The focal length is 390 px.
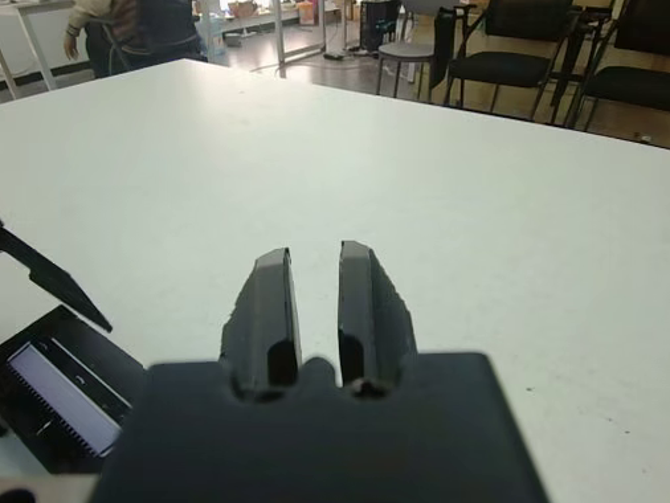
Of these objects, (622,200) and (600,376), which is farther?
(622,200)

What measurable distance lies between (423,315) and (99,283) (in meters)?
0.229

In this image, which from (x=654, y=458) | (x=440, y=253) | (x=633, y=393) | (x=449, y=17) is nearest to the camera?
(x=654, y=458)

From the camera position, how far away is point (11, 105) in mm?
656

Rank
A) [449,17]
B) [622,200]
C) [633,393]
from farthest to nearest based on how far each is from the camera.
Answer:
[449,17] > [622,200] > [633,393]

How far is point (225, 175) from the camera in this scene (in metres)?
0.429

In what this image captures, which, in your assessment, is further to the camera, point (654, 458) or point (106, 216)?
point (106, 216)

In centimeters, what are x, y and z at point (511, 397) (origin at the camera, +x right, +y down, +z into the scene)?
(9.3, 7.7, 20.6)

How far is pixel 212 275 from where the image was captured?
11.31 inches

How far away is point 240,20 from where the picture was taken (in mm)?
3728

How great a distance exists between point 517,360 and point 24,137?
2.122ft

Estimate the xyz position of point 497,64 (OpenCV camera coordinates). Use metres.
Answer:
(0.817, -0.943, 2.045)

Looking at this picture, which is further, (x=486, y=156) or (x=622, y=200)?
(x=486, y=156)

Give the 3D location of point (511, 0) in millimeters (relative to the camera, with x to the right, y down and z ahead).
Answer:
(948, -1346, 2182)

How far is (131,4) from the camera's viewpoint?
1.842 meters

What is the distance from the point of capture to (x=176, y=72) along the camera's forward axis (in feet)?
2.727

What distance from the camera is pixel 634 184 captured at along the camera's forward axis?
1.349 feet

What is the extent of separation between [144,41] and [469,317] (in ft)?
7.422

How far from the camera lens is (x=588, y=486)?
0.169m

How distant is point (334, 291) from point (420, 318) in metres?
0.061

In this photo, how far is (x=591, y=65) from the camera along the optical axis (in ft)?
6.608

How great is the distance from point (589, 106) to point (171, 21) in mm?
2252

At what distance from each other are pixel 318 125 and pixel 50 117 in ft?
1.363
